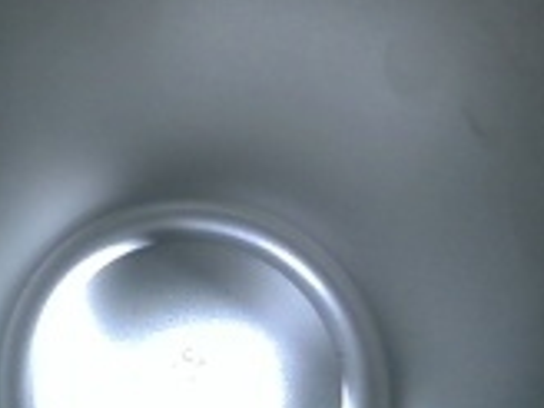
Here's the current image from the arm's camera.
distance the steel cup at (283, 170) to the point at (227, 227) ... 0.7 inches
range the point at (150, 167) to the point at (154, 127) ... 0.4 inches
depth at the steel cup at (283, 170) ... 5.7 inches
